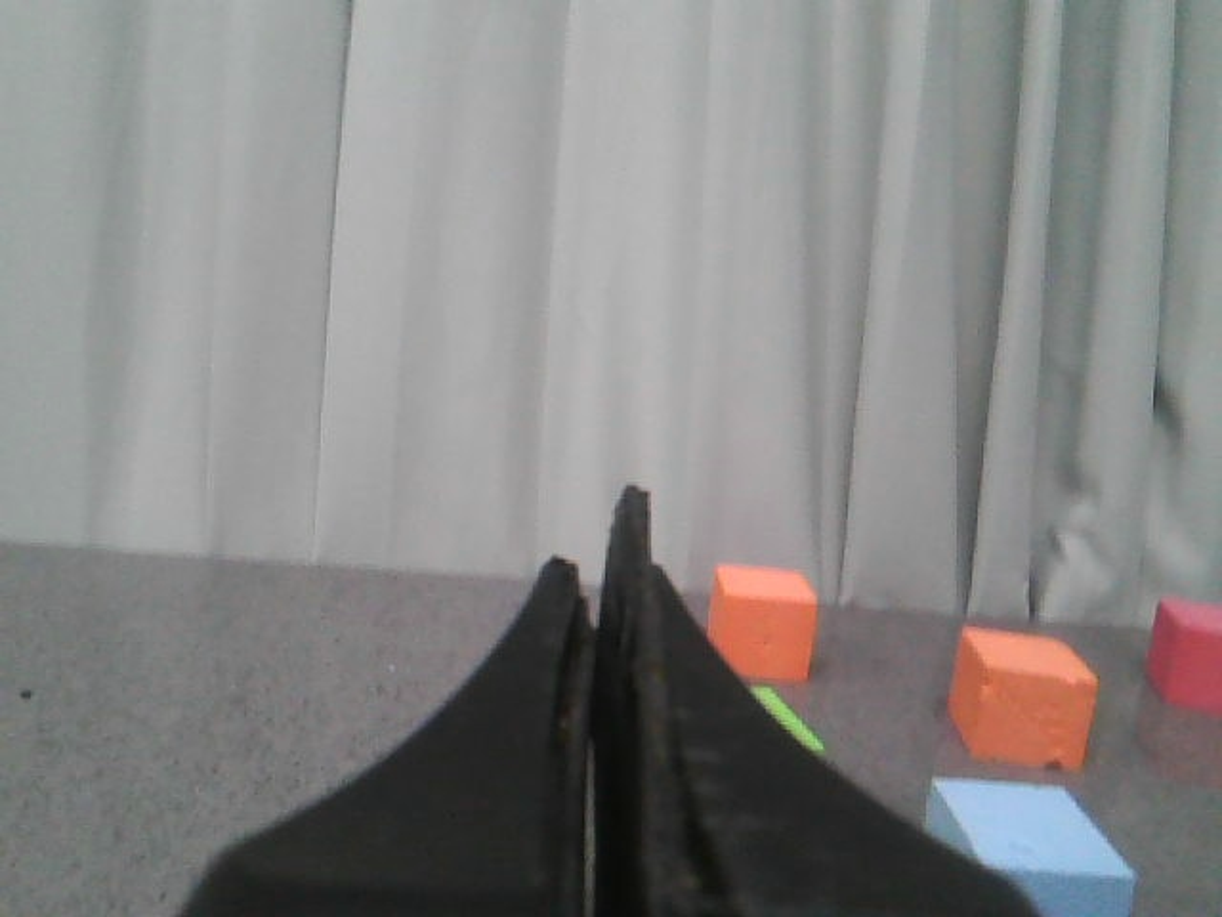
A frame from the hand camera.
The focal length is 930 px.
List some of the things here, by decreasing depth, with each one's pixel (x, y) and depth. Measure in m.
- white curtain: [898, 302]; 0.741 m
- red cube: [1184, 654]; 0.650 m
- orange cube: [762, 621]; 0.627 m
- orange cube: [1028, 700]; 0.549 m
- light blue block: [1039, 837]; 0.385 m

